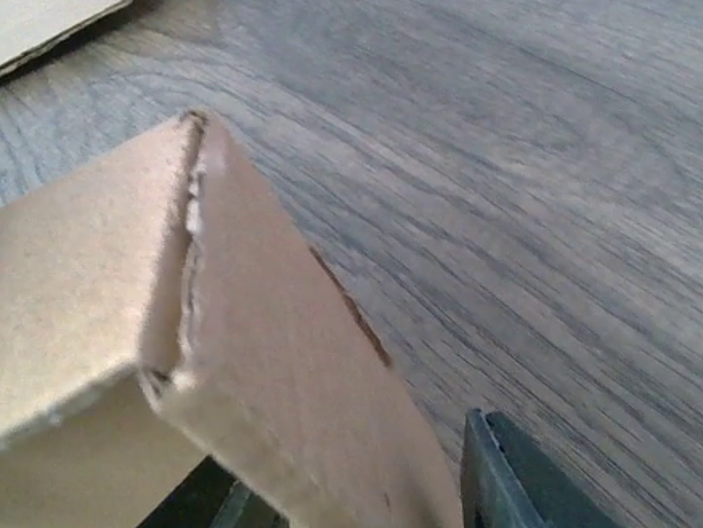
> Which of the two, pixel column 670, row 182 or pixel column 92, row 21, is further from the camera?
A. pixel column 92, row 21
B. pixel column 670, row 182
A.
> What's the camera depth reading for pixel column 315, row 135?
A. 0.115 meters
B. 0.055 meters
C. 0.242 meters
C.
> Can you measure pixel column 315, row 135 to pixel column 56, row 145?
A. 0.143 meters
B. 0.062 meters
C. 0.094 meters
A.
